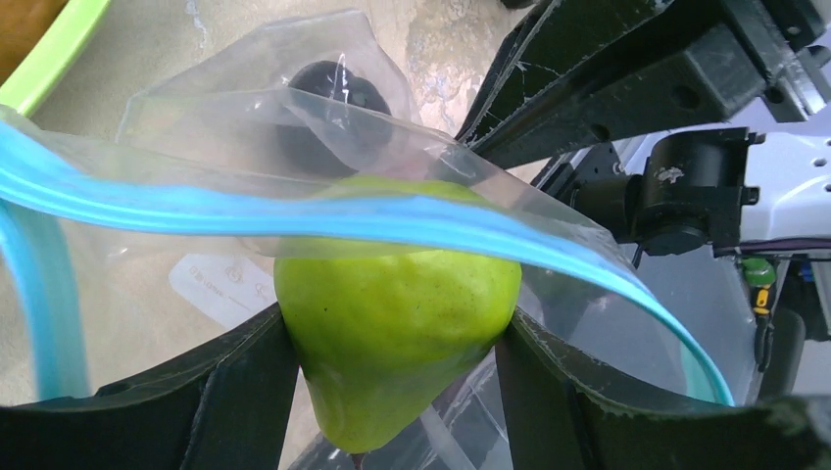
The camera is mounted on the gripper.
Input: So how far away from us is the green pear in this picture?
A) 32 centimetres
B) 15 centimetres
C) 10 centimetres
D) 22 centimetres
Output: C)
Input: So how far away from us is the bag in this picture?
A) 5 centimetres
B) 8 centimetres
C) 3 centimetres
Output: B)
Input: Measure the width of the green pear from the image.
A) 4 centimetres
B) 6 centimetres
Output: B)
